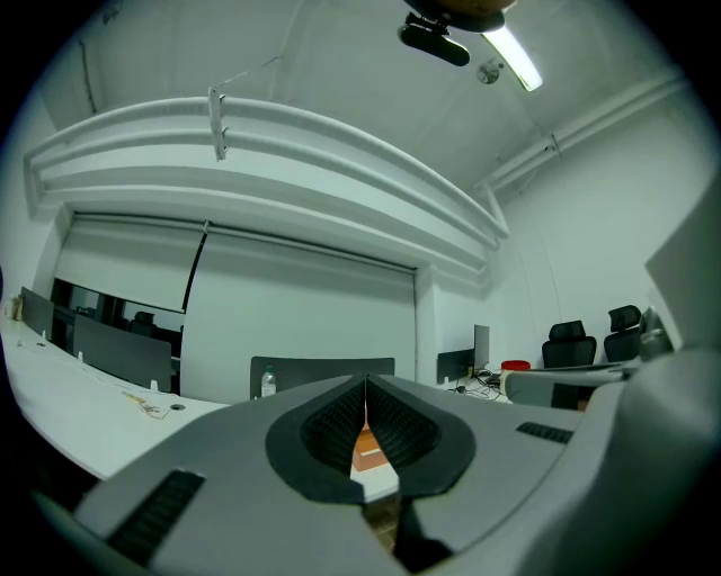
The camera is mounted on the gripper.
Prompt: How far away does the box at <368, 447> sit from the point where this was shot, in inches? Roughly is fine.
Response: Estimated at 18 inches.

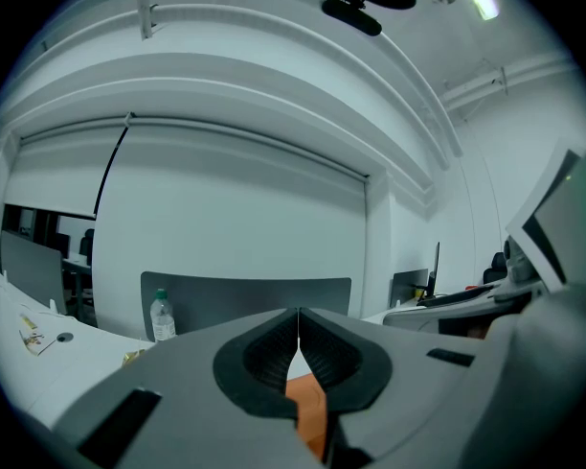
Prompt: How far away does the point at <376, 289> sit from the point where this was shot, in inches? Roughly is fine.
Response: Estimated at 38 inches.

